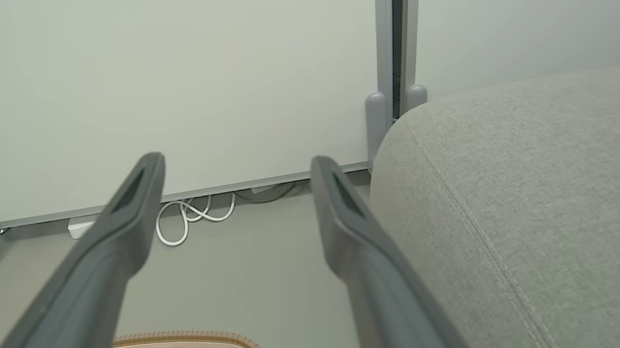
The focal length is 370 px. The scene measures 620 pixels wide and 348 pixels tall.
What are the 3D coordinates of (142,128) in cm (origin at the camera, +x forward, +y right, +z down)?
(71.4, -34.8, -9.3)

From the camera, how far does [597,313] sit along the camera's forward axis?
23.5 centimetres

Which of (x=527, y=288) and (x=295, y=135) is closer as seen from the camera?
(x=527, y=288)

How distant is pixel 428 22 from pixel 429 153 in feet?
1.299

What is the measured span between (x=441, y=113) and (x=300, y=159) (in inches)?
16.03

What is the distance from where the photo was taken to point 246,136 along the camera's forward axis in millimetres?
765

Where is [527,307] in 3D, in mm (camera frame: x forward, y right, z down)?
(257, 133, 83)

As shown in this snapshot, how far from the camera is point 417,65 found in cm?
74.1

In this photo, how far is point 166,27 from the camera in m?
0.612

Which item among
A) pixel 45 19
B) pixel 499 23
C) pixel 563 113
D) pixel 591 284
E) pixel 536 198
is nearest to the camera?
pixel 591 284

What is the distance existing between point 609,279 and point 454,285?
0.096 m

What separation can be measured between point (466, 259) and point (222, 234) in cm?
59.7

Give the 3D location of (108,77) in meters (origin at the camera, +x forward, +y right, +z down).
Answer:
(0.642, -0.387, -0.187)

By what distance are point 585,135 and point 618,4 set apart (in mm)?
568

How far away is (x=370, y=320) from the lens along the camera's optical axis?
72 millimetres

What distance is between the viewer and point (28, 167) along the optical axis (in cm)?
72.0

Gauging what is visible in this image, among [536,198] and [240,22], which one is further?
[240,22]

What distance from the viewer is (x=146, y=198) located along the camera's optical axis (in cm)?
8.3

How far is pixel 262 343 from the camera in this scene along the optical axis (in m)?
0.603

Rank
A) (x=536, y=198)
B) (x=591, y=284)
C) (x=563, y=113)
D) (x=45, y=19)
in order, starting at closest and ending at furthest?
(x=591, y=284), (x=536, y=198), (x=563, y=113), (x=45, y=19)

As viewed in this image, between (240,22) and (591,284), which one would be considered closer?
(591,284)

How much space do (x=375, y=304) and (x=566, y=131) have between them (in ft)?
1.202

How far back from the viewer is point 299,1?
0.631m
